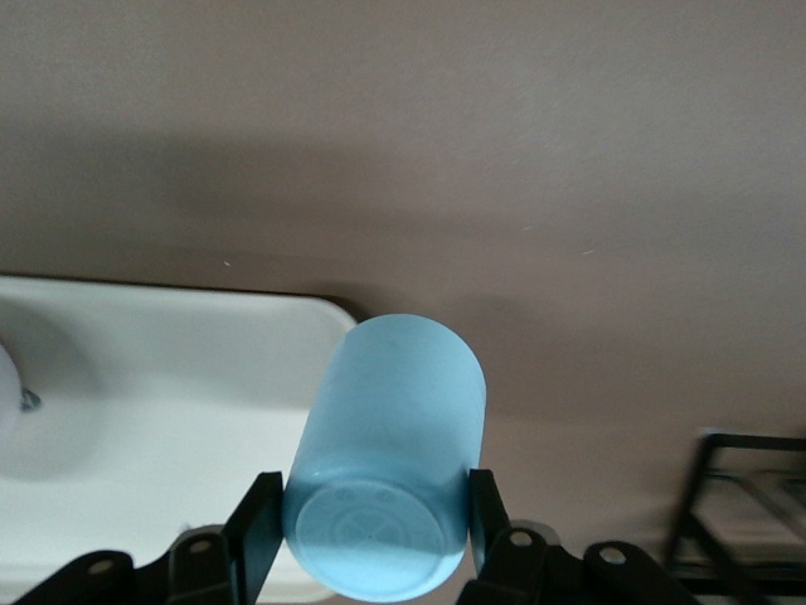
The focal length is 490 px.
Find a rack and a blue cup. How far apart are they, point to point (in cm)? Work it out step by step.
Rack: pixel (743, 504), depth ≈ 34.2 cm
Blue cup: pixel (391, 429), depth ≈ 13.9 cm
Gap in the image plane ≈ 26.4 cm
Depth gap = 34.2 - 13.9 = 20.3 cm
Total distance = √(gap in the image plane² + depth gap²) = √(26.4² + 20.3²) = 33.3 cm
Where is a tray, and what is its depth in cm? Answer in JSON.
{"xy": [151, 378], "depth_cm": 28.1}
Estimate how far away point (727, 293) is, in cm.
28.8
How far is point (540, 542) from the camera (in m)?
0.112
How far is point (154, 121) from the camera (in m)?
0.238
